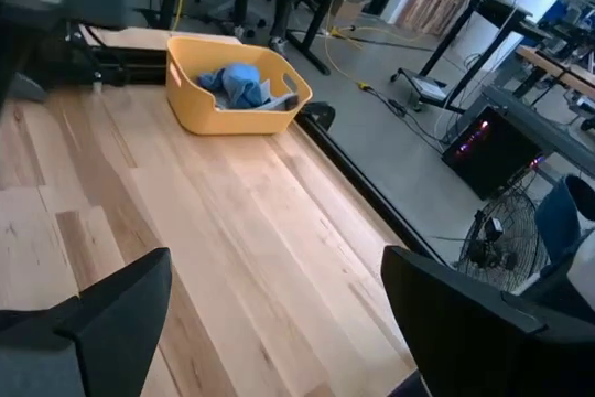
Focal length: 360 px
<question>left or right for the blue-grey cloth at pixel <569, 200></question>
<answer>Right.</answer>
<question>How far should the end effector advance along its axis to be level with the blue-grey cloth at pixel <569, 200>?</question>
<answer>128 millimeters.</answer>
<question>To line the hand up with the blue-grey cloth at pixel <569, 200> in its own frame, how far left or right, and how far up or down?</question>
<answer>Right 205 millimeters, down 29 millimeters.</answer>
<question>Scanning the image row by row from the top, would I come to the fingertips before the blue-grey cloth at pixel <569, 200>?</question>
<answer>No.</answer>
